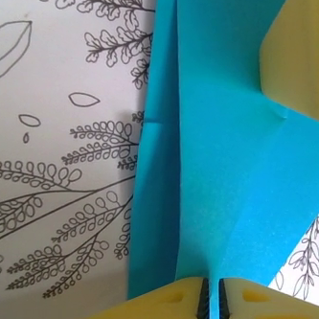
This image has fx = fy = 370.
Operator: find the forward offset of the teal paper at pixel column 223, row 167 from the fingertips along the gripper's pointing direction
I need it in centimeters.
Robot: Still 2.8 cm.
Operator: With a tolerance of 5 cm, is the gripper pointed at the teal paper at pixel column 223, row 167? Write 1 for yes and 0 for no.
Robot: 1
